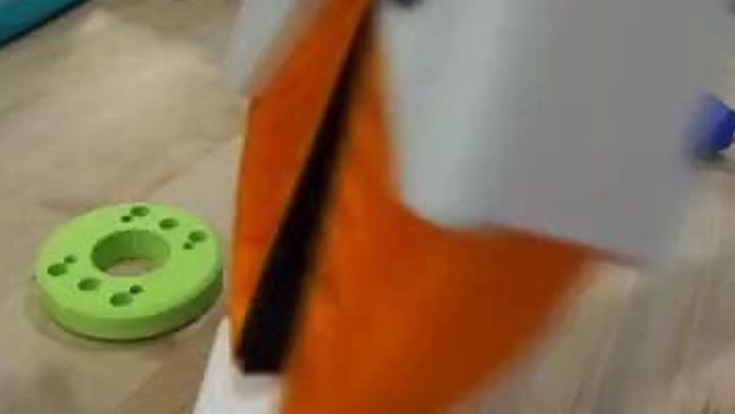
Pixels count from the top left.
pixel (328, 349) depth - 13 cm
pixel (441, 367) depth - 12 cm
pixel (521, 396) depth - 36 cm
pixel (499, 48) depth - 9 cm
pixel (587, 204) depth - 10 cm
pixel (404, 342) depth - 11 cm
